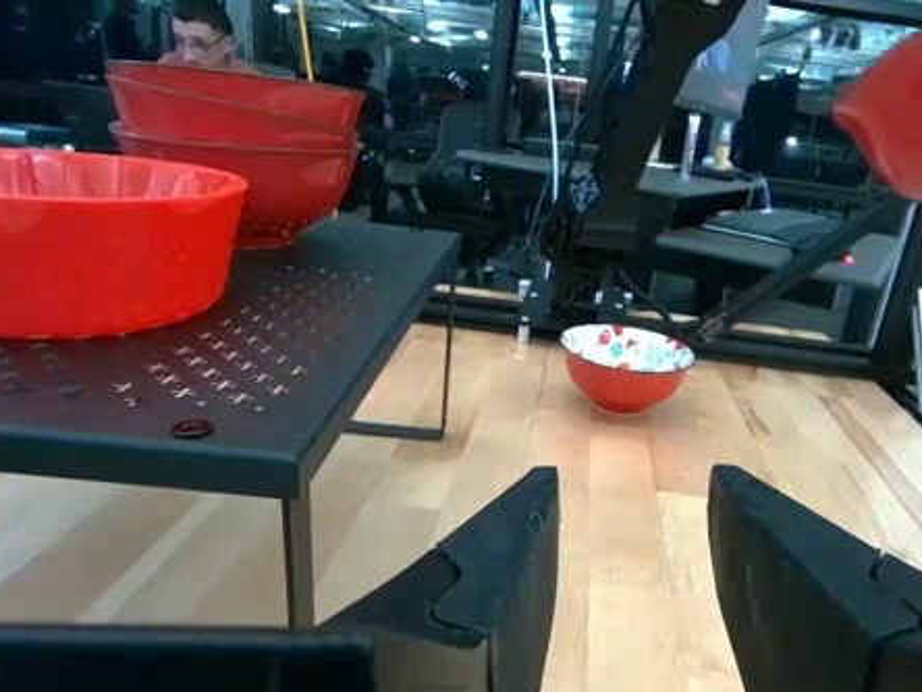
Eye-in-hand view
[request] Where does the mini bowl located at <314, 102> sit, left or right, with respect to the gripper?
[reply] Left
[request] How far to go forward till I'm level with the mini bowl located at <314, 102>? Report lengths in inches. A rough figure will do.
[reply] 11 in
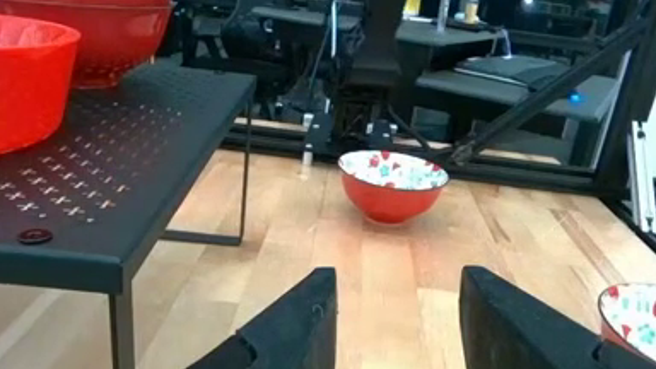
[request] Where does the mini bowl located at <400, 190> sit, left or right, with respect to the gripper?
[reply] Right
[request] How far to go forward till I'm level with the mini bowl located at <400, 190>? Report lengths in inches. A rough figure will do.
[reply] 17 in
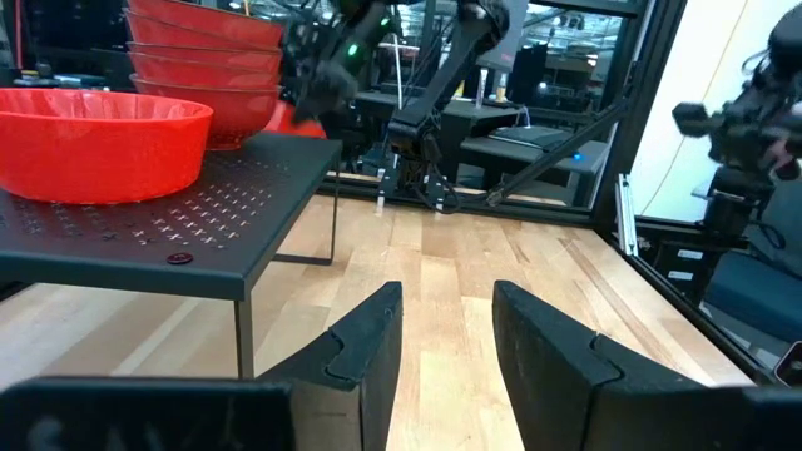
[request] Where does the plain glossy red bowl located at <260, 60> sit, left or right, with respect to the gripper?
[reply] Left
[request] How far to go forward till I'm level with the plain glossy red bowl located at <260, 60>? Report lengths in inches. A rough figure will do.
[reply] 10 in
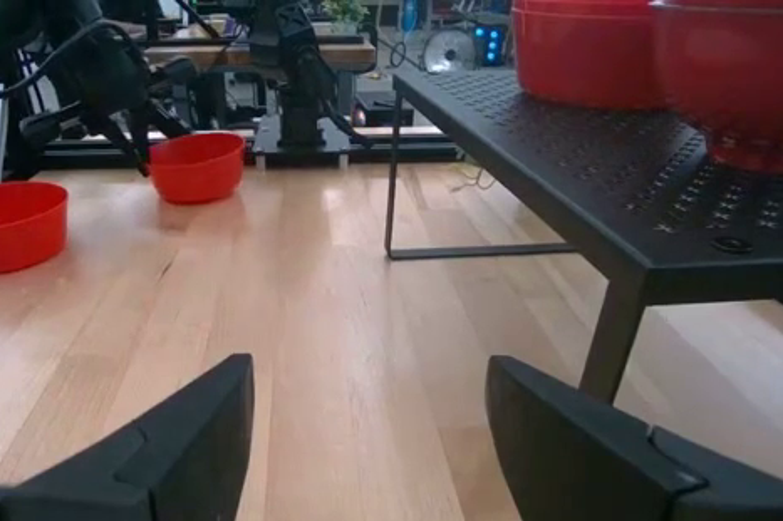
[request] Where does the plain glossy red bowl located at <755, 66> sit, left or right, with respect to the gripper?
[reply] Right
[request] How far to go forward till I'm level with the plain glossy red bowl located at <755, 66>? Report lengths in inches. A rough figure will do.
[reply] 4 in
